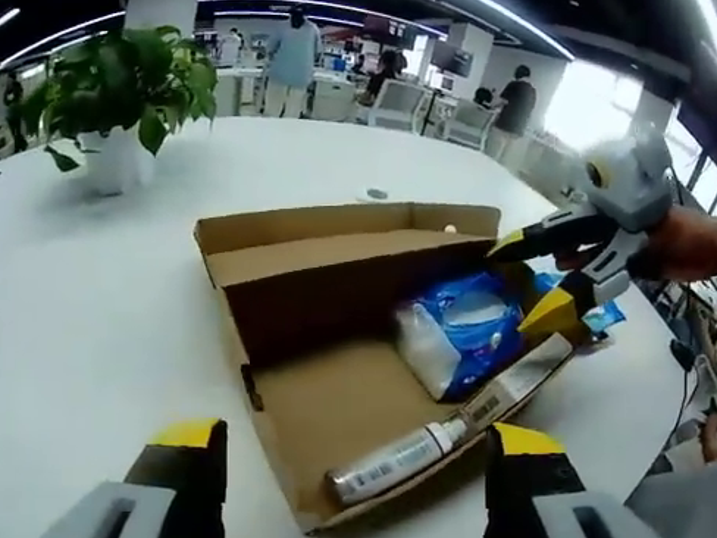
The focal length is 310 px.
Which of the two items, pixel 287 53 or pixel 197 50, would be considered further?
pixel 287 53

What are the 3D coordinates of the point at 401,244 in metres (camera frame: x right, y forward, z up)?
(0.041, 0.293, 0.023)

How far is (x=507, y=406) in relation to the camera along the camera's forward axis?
0.195 m

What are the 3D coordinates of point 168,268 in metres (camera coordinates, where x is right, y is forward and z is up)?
(-0.217, 0.307, 0.003)

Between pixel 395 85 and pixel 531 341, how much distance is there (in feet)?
8.260

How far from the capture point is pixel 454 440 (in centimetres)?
19.5

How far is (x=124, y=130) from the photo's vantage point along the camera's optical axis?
13.11 inches

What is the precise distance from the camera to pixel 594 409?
265mm

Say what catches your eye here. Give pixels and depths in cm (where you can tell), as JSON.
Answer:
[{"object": "potted green plant", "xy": [116, 91]}, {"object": "open cardboard shoe box", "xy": [316, 299], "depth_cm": 23.7}, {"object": "white spray bottle", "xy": [397, 459], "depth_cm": 17.4}, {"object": "table", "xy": [50, 325]}, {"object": "soft blue-and-white plastic pack", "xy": [462, 330], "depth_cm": 25.0}, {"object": "long white carton", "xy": [520, 379], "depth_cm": 20.4}]

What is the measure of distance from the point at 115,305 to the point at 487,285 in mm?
389

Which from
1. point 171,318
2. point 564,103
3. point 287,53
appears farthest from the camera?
point 564,103

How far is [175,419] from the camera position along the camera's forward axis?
0.186 m

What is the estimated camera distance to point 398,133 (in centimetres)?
104.4

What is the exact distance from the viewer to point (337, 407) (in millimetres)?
225

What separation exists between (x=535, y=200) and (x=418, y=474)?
902mm

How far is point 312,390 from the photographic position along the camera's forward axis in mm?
233

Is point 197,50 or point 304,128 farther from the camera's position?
point 304,128

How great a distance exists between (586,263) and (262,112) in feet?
9.651
